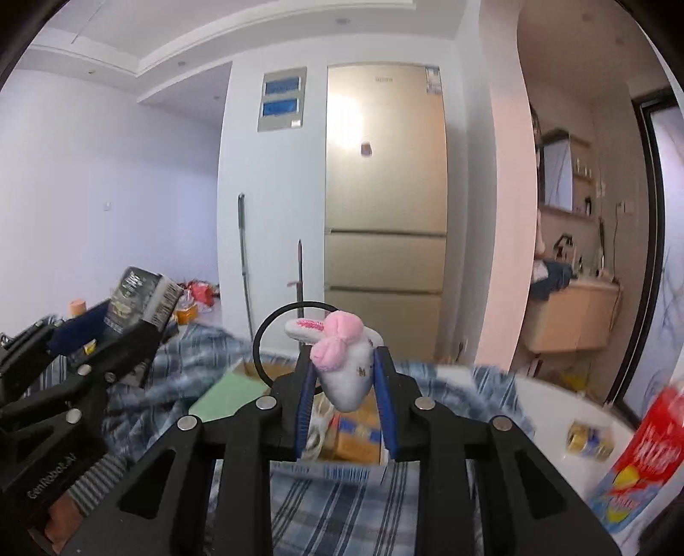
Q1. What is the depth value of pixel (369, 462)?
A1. The depth is 23.6 centimetres.

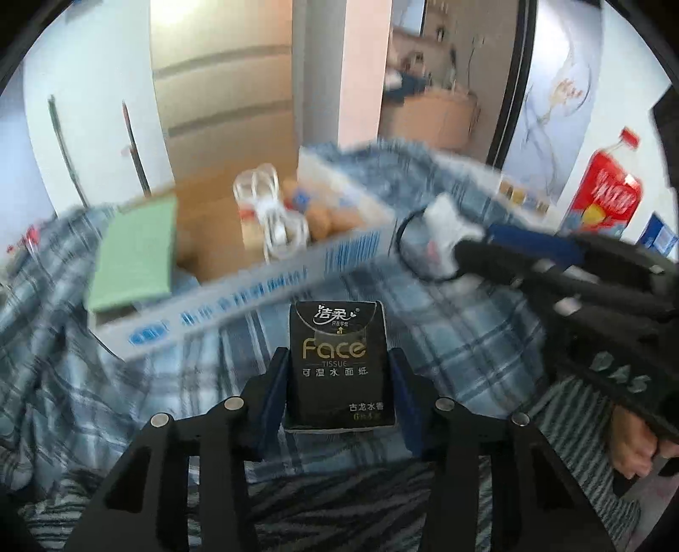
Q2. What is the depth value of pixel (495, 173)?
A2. The depth is 43.6 centimetres.

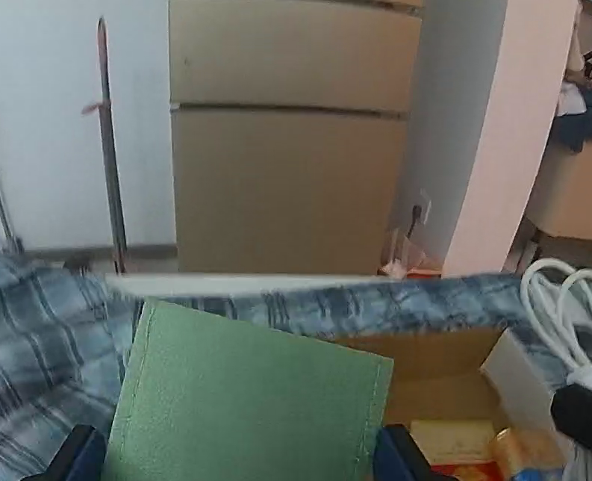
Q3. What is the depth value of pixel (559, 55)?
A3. The depth is 103.0 centimetres.

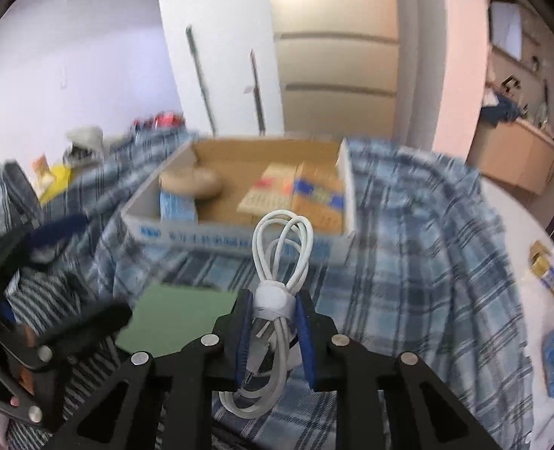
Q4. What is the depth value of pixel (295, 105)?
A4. The depth is 95.3 centimetres.

